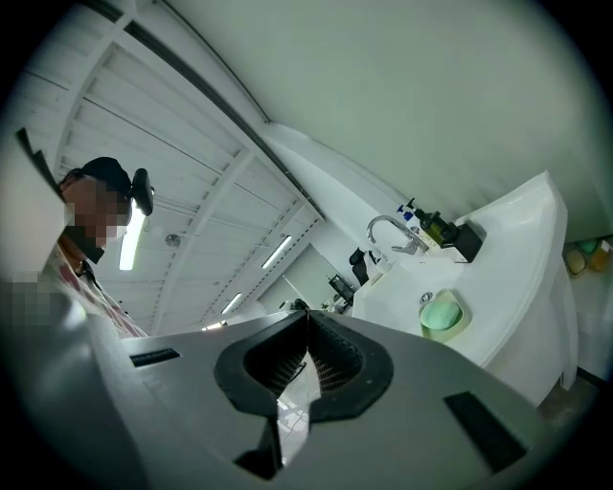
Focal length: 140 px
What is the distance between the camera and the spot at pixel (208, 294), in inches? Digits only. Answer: 129.2
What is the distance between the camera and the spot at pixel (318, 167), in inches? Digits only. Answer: 39.6
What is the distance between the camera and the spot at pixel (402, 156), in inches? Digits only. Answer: 20.5
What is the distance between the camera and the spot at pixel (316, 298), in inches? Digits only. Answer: 173.0
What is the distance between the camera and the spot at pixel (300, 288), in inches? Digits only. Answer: 179.0
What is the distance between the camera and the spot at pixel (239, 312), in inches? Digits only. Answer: 187.8
